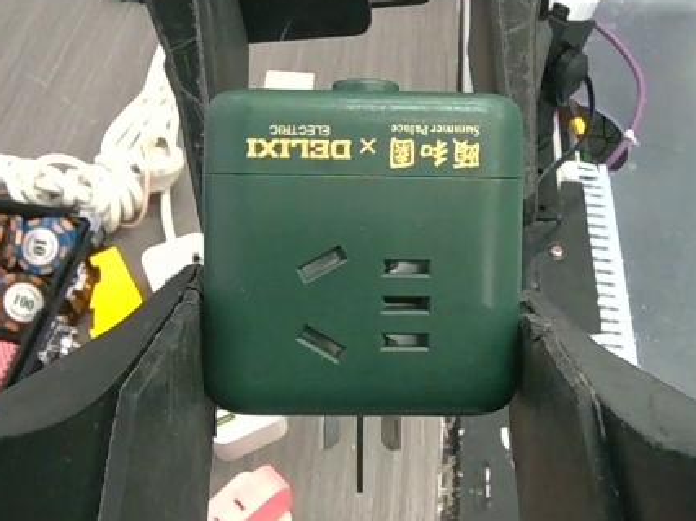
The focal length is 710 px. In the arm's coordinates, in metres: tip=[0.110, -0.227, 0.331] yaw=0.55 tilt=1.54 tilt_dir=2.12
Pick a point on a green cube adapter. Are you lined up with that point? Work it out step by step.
Green cube adapter: pixel (361, 253)
Where the gripper would land if lowered vertically: (371, 300)
Gap right in the image ≈ -0.003 m
Gap up in the image ≈ -0.009 m (measured parallel to the ground, though from here the point appears above the landing spot)
Image right, in the arm's axes = (cos(yaw), sin(yaw)) = (cos(0.55), sin(0.55)) = (0.853, 0.523)
Image up, in the arm's axes = (-sin(yaw), cos(yaw)) = (-0.523, 0.853)
Move = gap right · image right + gap up · image up = -0.003 · (0.853, 0.523) + (-0.009) · (-0.523, 0.853) = (0.002, -0.009) m
Goal = tip + move = (0.110, -0.227) + (0.002, -0.009) = (0.112, -0.236) m
Length of the move = √(0.002² + (-0.009)²) = 0.009 m
Lined up (within 0.02 m)? 0.009 < 0.02, so yes
